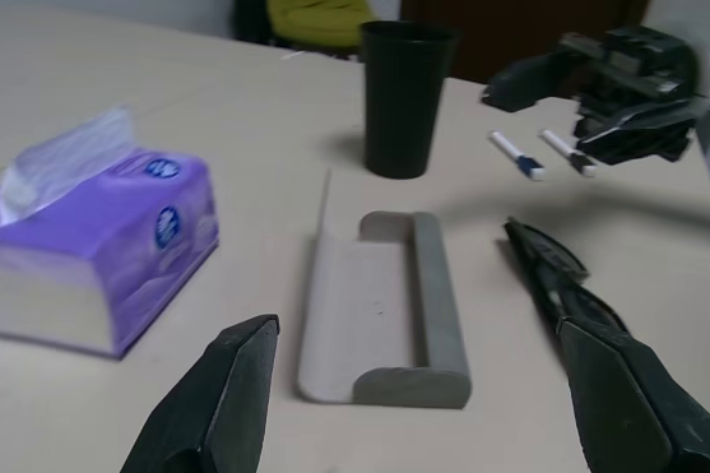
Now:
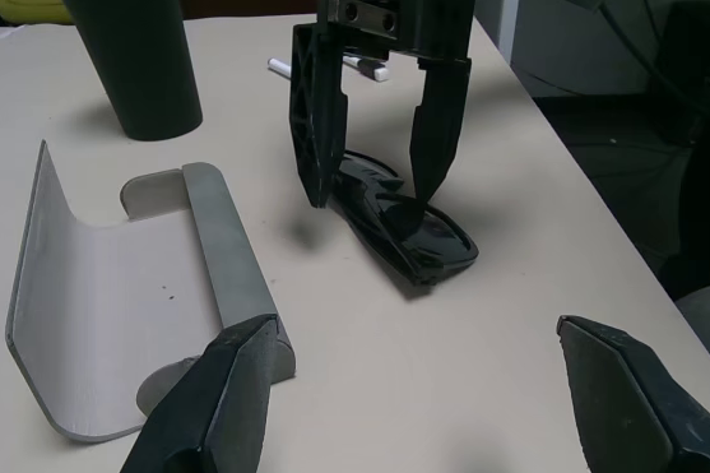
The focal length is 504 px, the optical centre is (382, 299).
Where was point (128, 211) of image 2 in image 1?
[361, 233]
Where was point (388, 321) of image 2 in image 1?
[546, 392]
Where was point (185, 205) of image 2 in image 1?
[405, 242]
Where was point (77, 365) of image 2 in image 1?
[307, 340]
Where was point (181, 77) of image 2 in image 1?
[426, 135]
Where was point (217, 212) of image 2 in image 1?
[436, 259]
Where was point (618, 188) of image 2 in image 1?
out of view
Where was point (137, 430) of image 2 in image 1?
[339, 403]
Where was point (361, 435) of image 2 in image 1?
[504, 472]
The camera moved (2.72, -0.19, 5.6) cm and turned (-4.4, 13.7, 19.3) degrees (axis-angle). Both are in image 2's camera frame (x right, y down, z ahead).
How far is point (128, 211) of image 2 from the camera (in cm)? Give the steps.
Same point in image 1: (361, 233)
Lens distortion: small
With the camera's turn undone = (361, 233) rotated by (4.4, -13.7, -19.3) degrees = (209, 222)
Shift in x = 209 - 128 = 81 px
Pixels from centre = 209 - 382 = -173 px
Depth = (focal length * move right - pixels from centre * move ahead) / shift = (504 * 2.72 - (-173) * 5.6) / 81 = (1370.88 - (-968.8)) / 81 = 2339.68 / 81 = 28.9 cm
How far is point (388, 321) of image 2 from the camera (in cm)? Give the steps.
Same point in image 1: (546, 392)
Lens distortion: small
With the camera's turn undone = (546, 392) rotated by (4.4, -13.7, -19.3) degrees = (435, 313)
Shift in x = 435 - 388 = 47 px
Pixels from centre = 435 - 382 = 53 px
Depth = (focal length * move right - pixels from centre * move ahead) / shift = (504 * 2.72 - 53 * 5.6) / 47 = (1370.88 - 296.8) / 47 = 1074.08 / 47 = 22.9 cm
